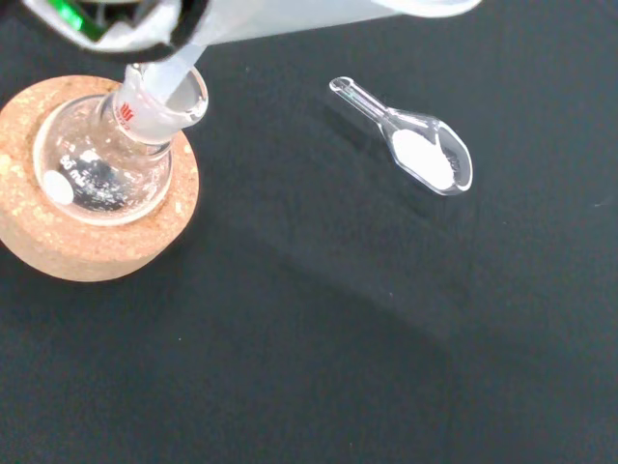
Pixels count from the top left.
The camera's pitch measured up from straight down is 37 deg.
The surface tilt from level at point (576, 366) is 0 deg.
